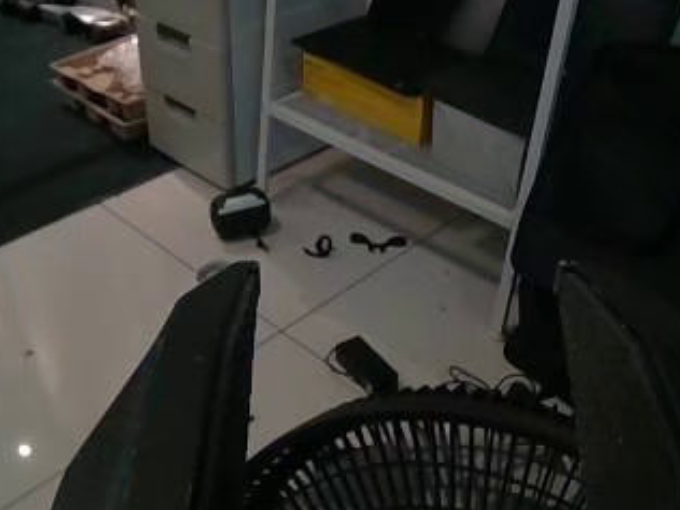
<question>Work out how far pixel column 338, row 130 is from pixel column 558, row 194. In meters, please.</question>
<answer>0.41 meters</answer>
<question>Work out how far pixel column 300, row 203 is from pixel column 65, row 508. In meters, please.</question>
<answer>1.54 meters</answer>
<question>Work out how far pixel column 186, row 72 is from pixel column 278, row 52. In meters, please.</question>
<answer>0.19 meters</answer>
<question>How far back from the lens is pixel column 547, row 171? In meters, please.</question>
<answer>1.16 meters</answer>
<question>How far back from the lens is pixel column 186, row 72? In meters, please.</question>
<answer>1.53 meters</answer>
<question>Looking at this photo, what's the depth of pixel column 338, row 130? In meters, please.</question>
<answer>1.41 meters</answer>
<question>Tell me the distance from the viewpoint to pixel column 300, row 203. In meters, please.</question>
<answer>1.61 meters</answer>
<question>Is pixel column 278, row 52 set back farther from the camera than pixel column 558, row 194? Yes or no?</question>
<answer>yes</answer>
